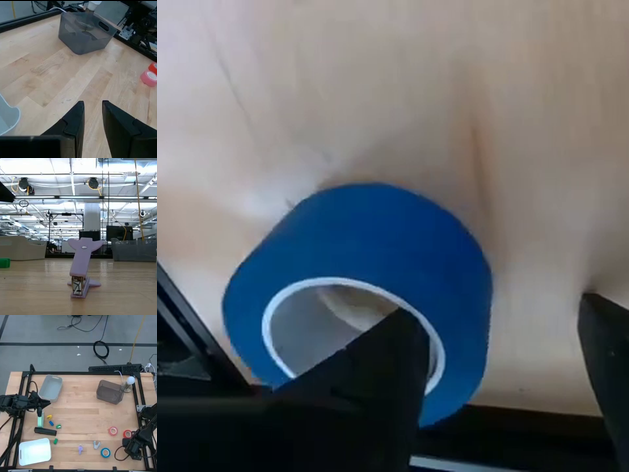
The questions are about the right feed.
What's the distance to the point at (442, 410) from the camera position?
It's roughly 10.3 centimetres from the lens.

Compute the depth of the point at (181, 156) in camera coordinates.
The camera is 12.7 centimetres from the point at (181, 156).

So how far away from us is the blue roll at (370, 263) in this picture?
I'd estimate 8.7 centimetres.

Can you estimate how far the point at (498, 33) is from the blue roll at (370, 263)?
It comes to 5.0 centimetres.

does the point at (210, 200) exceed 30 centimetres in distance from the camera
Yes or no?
No

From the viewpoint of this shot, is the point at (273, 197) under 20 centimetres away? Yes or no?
Yes

